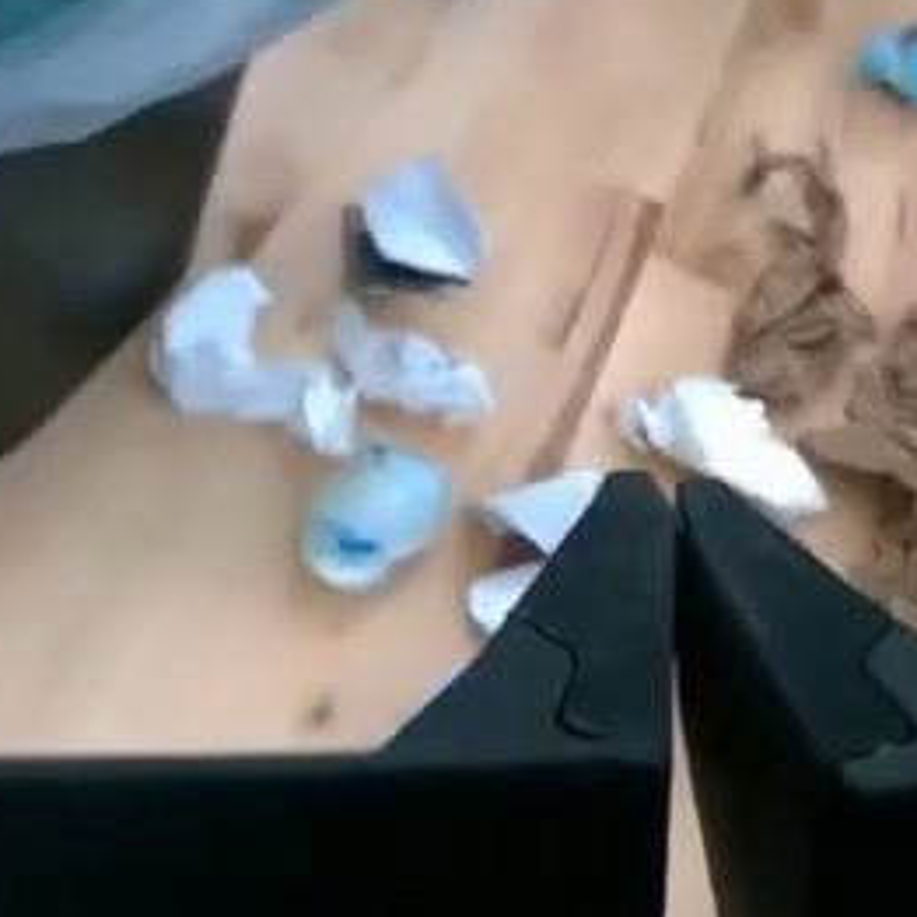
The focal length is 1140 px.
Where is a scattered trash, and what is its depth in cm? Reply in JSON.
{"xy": [691, 421], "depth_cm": 39.1}
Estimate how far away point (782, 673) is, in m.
0.068
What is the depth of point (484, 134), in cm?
48.0
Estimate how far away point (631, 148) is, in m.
0.505
